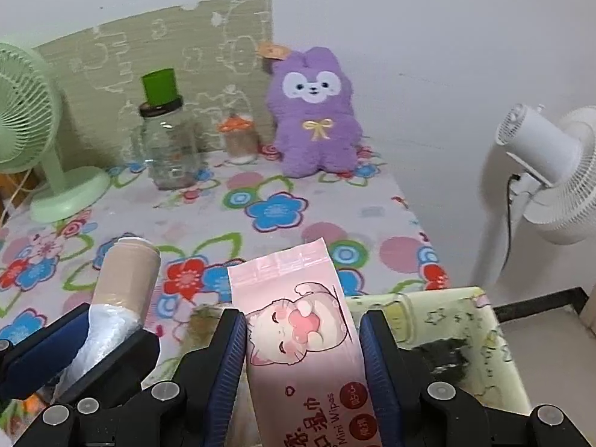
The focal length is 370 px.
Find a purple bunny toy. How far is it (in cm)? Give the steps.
Pixel: (310, 93)
Endpoints: (275, 120), (351, 105)
Span in pixels = sqrt((351 - 275)^2 + (120 - 105)^2) = 77 px
Actual span ≈ 12.3 cm
Distance from the camera = focal length * actual span / span in pixels = 370 * 12.3 / 77 = 59.1 cm
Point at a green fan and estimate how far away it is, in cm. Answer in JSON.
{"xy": [2, 103], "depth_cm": 37.2}
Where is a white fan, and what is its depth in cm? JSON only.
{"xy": [577, 161], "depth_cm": 53.4}
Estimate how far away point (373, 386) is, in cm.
9.7
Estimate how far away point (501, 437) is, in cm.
6.5
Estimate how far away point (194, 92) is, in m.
0.630
